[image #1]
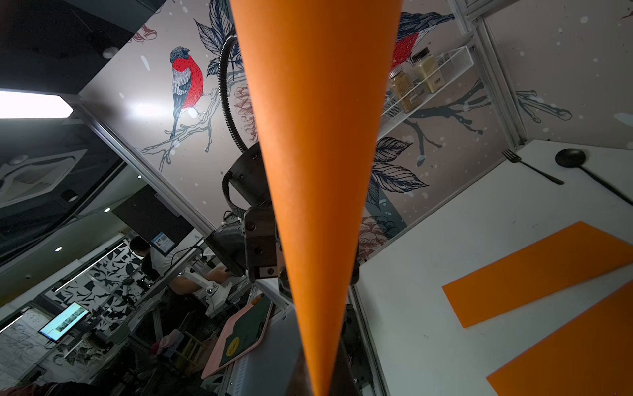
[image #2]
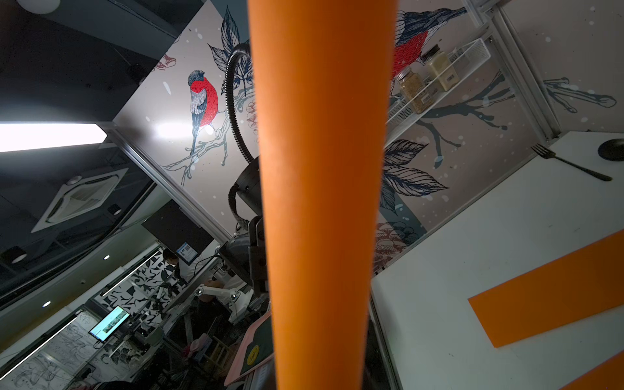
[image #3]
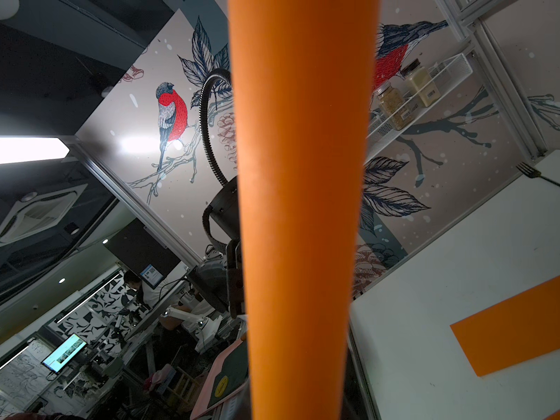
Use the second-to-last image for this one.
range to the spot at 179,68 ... 67.5 centimeters.
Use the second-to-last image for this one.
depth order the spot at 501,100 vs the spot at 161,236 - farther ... The spot at 161,236.
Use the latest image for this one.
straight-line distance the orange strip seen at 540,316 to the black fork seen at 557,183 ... 34.4 centimeters.
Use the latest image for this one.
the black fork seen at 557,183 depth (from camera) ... 53.3 centimeters.
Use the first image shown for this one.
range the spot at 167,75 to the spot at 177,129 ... 14.3 centimeters.
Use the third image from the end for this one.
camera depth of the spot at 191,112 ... 68.6 centimeters.
